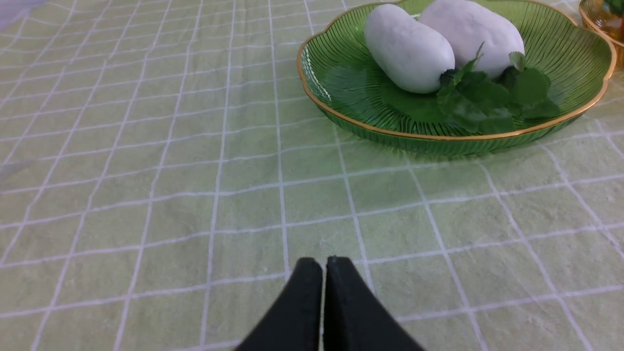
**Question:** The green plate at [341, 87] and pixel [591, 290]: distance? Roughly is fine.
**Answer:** 249 mm

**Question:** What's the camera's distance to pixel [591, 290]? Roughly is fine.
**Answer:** 235 mm

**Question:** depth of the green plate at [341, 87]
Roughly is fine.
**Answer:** 397 mm

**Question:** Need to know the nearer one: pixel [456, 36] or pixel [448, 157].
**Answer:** Pixel [448, 157]

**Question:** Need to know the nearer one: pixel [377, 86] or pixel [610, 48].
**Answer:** Pixel [610, 48]

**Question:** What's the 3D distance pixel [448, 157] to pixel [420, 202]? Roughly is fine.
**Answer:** 50 mm

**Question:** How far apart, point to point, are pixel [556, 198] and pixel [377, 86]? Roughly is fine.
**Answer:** 183 mm

